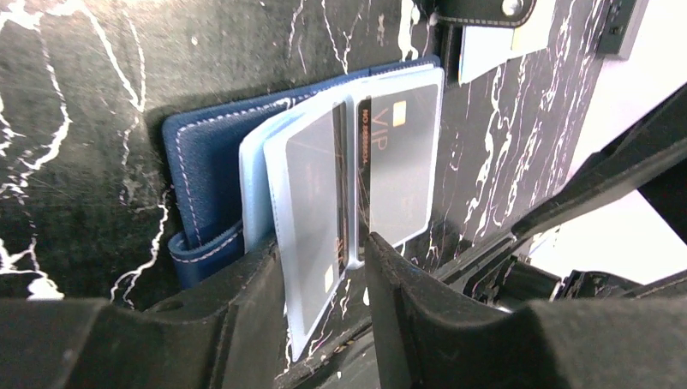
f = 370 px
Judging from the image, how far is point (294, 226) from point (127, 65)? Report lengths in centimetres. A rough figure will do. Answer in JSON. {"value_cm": 7}
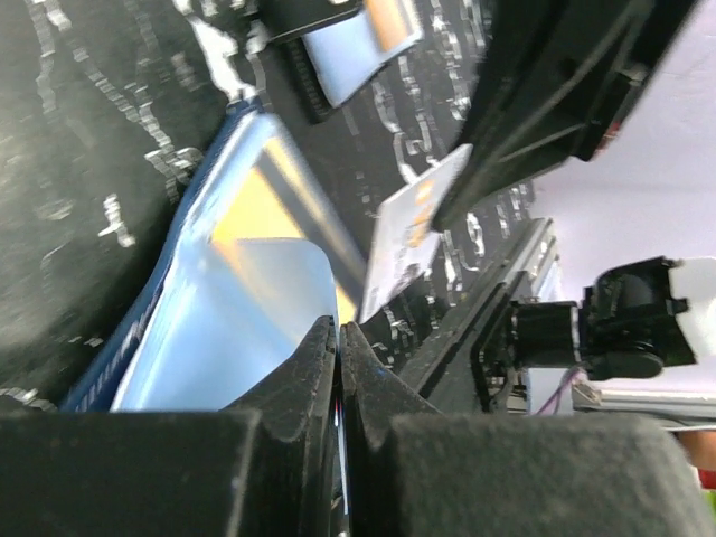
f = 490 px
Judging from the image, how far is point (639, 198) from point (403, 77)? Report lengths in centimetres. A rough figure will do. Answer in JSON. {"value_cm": 45}
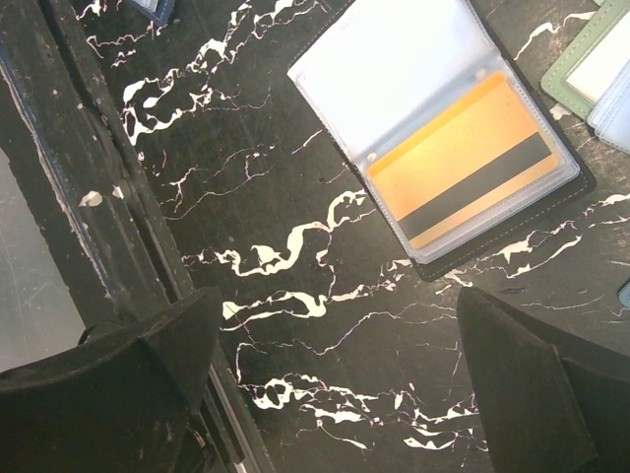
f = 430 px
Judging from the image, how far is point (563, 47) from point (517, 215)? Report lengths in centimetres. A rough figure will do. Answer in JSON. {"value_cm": 8}
